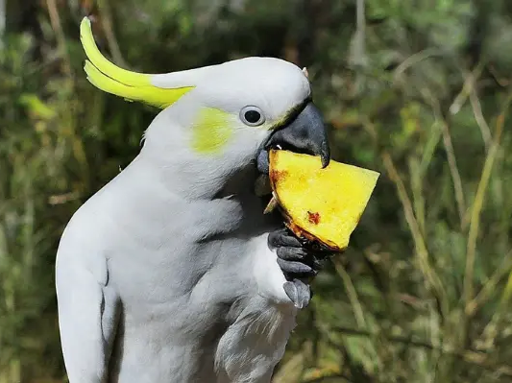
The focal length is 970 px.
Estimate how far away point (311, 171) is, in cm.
58.4
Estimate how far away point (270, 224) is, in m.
0.628
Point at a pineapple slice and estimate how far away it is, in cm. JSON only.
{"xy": [320, 196], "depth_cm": 58.8}
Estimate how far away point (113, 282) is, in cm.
62.5
